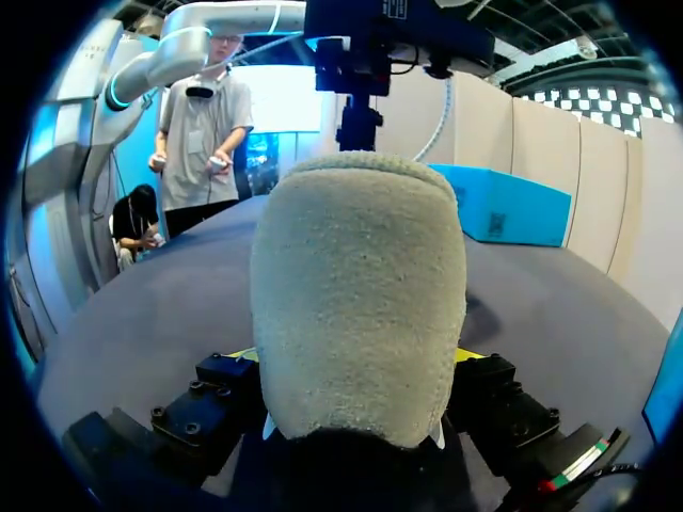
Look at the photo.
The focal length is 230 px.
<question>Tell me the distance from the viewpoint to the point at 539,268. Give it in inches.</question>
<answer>11.3 in</answer>
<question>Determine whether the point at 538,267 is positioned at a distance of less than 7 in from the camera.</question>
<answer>no</answer>
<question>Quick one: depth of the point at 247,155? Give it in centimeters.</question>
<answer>184.6 cm</answer>
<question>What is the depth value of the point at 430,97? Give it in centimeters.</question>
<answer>142.6 cm</answer>
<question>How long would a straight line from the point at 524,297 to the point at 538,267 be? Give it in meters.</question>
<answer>0.135 m</answer>
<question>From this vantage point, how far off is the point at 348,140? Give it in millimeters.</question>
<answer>181 mm</answer>
